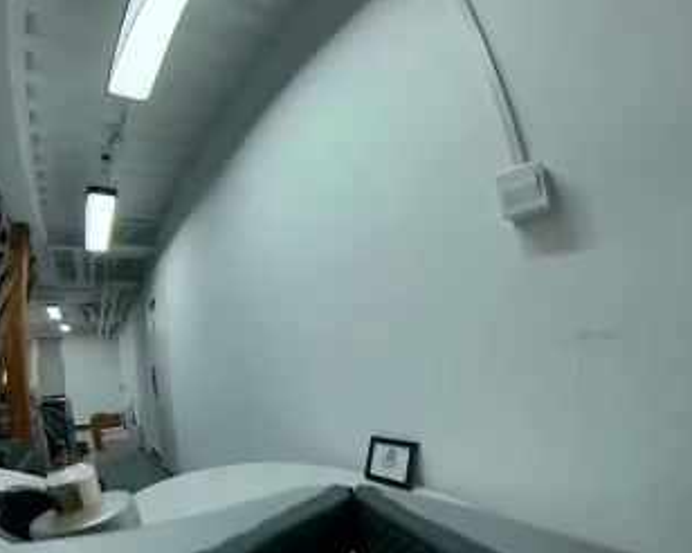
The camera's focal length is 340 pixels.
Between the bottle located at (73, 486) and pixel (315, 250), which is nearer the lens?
The bottle located at (73, 486).
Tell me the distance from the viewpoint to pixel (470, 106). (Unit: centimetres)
69.6 centimetres.
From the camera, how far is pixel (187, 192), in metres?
2.441 metres.
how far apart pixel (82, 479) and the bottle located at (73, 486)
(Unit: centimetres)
0.7 centimetres.
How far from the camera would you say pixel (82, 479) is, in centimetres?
14.4 centimetres.
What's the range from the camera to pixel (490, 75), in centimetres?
65.3 centimetres.
